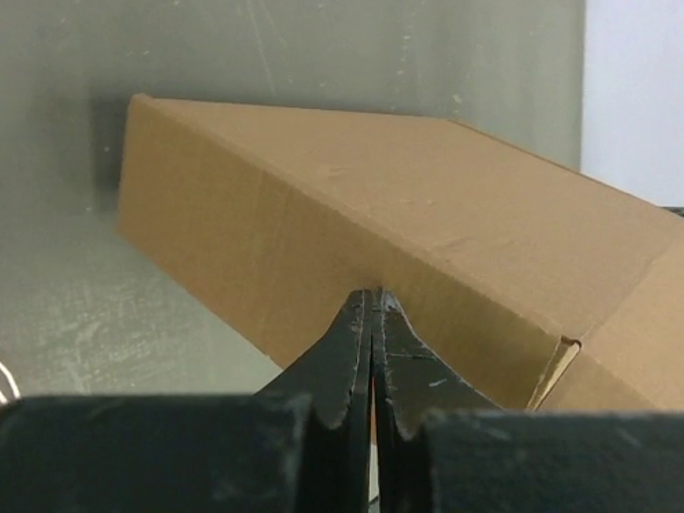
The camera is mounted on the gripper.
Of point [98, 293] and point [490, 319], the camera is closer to point [490, 319].
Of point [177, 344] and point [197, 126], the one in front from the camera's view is point [197, 126].
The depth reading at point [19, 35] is 21.4 cm.
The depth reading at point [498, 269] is 15.1 cm.
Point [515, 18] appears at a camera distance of 52.1 cm.
